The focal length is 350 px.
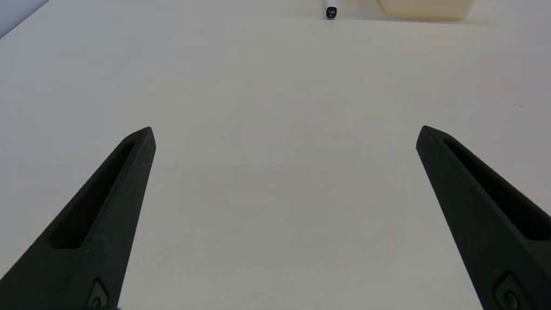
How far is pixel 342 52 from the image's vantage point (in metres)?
0.388

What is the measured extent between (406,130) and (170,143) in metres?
0.192

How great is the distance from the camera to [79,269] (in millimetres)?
66

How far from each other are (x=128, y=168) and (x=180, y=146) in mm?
172

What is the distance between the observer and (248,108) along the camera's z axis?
12.02 inches

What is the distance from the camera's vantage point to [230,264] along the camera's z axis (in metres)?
0.194

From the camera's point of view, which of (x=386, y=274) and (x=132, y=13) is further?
(x=132, y=13)

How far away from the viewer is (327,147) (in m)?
0.271

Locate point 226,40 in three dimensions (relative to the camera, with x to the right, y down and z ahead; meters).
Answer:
(-0.058, -0.133, 0.400)

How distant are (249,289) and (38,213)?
14.3 cm

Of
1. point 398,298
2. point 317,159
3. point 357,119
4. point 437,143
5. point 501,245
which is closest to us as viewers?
point 501,245

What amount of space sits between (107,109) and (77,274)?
0.259 metres

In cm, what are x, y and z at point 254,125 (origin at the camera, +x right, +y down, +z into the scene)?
(-1.8, -2.5, 28.7)

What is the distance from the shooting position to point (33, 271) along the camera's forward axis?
6.5 centimetres

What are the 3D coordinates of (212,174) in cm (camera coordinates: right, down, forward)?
(-4.5, 1.4, 24.5)

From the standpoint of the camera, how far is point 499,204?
9.0 centimetres

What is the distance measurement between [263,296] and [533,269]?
0.136 metres

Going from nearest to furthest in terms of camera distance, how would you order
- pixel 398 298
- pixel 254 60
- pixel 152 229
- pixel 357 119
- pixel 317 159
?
1. pixel 398 298
2. pixel 152 229
3. pixel 317 159
4. pixel 357 119
5. pixel 254 60

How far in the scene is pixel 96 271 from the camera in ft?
0.240

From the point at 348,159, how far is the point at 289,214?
0.069 metres

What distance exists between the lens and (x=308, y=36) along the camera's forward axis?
416mm

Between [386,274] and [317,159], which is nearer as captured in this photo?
[386,274]

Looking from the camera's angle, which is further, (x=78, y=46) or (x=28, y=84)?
(x=78, y=46)
